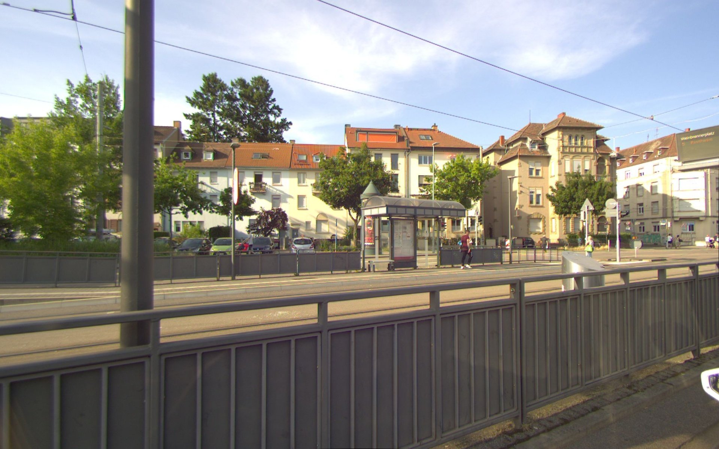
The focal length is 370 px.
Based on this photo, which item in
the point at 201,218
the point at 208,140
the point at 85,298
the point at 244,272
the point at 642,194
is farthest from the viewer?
the point at 642,194

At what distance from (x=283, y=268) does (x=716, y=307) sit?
1184cm

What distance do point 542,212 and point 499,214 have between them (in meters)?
6.19

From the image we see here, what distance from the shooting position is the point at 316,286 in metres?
10.9

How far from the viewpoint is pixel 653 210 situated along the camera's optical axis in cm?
6403

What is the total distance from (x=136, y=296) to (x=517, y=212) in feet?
166

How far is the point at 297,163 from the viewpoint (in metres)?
48.1

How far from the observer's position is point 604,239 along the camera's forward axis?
3877cm

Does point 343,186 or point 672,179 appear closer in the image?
point 343,186

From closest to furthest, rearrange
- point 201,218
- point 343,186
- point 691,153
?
point 691,153 < point 343,186 < point 201,218

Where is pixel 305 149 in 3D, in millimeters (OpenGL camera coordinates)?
(-7936, 10430, -51191)

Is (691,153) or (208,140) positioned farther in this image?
(208,140)

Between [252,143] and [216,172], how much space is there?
7.06 m

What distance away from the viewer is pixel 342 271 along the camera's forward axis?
1426 cm

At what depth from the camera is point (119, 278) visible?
11.1 m

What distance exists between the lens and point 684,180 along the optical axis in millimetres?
60226

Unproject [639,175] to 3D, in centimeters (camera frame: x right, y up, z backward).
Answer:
(5040, 913, -6717)

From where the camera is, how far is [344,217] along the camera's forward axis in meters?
48.8

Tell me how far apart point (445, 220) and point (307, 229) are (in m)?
18.0

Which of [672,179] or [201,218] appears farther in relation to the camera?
[672,179]

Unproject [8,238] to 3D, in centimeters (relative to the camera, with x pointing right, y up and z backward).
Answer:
(-1820, -54, -1898)

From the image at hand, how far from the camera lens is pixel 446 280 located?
40.3 ft

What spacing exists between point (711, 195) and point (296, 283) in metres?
77.5
